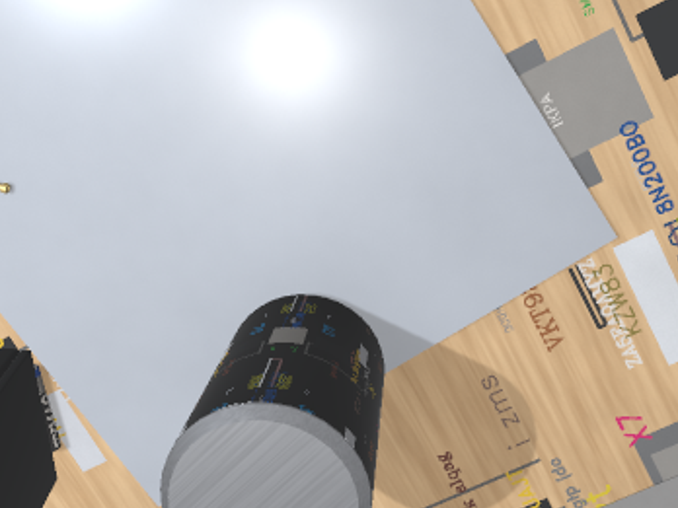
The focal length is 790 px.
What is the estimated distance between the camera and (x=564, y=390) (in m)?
0.376

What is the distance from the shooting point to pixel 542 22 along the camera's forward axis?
12.79 inches

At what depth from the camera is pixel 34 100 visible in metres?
0.355

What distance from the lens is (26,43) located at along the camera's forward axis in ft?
1.139

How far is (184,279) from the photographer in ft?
1.229

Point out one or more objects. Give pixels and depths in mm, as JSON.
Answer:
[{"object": "can", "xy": [281, 448], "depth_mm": 270}]

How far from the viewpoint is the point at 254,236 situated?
0.365m

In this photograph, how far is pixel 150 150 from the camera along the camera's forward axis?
1.171ft

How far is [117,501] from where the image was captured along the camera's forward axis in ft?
1.377
